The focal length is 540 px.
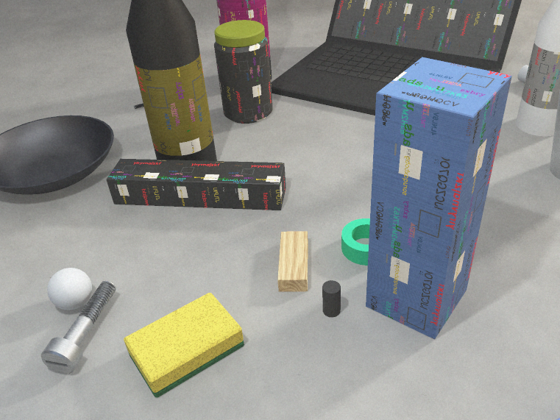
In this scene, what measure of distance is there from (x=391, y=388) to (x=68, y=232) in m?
0.397

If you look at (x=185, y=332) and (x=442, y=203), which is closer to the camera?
(x=442, y=203)

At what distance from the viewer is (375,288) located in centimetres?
48.3

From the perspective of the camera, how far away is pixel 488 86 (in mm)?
369

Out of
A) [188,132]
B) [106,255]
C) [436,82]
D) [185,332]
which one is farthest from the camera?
[188,132]

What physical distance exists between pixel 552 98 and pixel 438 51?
268 mm

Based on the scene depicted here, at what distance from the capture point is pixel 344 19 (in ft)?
3.235

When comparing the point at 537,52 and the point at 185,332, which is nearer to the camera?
the point at 185,332

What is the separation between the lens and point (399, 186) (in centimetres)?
40.4

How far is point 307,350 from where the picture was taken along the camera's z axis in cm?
47.1

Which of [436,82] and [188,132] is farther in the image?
[188,132]

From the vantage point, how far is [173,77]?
0.602 meters

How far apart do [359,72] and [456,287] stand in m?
0.507

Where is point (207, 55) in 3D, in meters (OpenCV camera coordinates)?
(-0.136, -0.288, 1.014)

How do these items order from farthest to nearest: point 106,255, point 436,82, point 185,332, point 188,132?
1. point 188,132
2. point 106,255
3. point 185,332
4. point 436,82

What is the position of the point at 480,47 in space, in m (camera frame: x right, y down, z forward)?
(0.324, -0.264, 0.878)

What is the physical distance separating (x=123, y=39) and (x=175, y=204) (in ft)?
1.992

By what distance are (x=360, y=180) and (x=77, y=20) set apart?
0.877 m

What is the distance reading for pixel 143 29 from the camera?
22.56 inches

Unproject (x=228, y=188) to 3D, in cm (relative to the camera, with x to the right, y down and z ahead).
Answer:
(-5.9, -2.4, 61.9)

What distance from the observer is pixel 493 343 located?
0.465m

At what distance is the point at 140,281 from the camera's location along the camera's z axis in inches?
21.74

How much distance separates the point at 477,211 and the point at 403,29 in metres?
0.589
